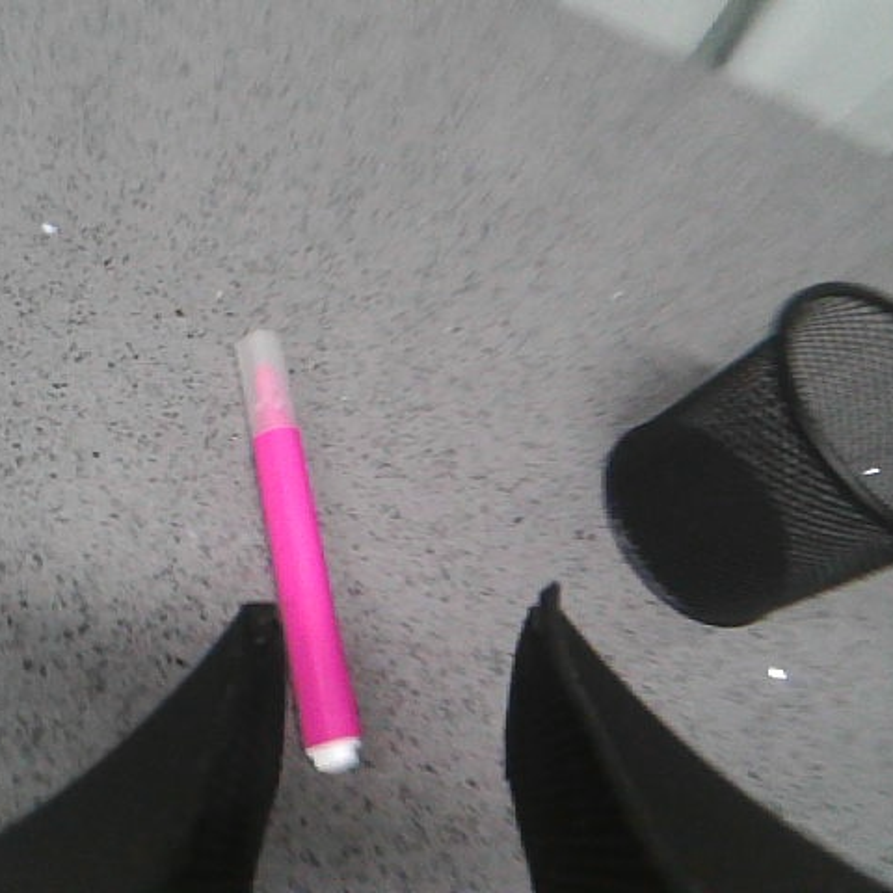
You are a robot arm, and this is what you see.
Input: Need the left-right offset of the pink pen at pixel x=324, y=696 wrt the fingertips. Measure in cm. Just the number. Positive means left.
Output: 2.0
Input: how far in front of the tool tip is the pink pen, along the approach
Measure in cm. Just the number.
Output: 11.0
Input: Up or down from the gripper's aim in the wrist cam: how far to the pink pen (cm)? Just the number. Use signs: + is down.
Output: 8.9
